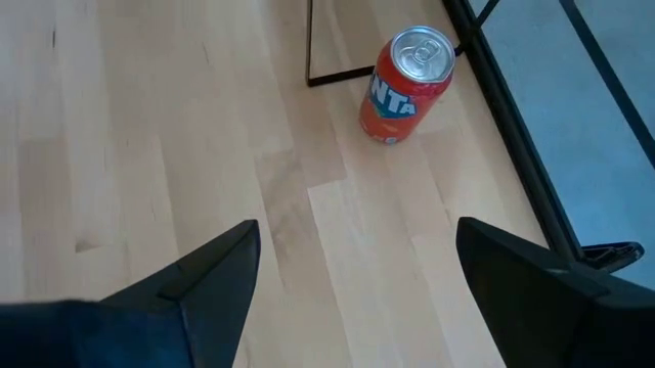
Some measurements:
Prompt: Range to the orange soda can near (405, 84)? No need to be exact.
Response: 27 centimetres

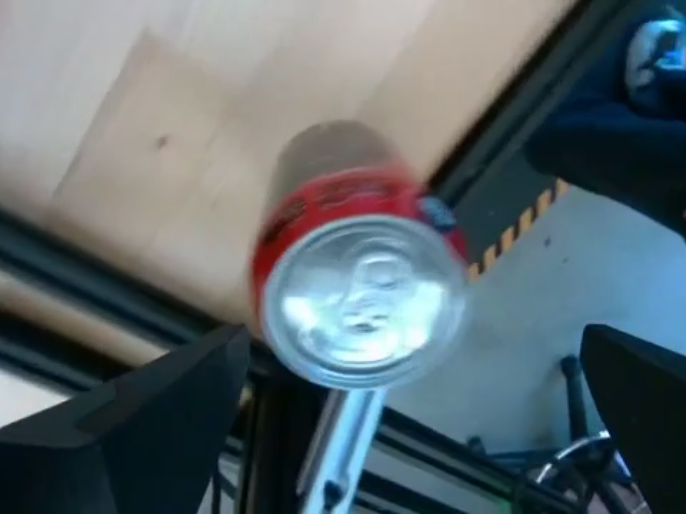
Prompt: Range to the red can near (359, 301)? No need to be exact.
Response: 12 centimetres

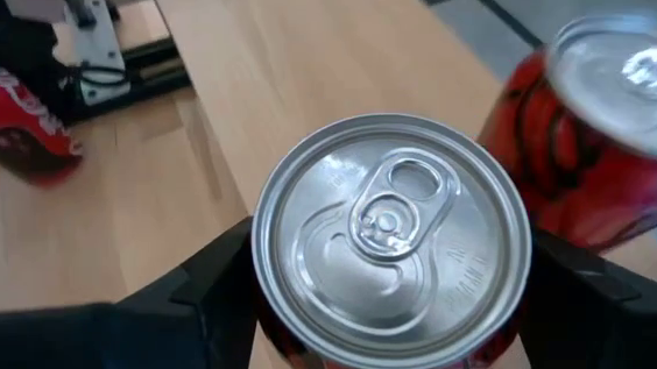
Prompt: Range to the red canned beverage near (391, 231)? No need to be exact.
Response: 8 centimetres

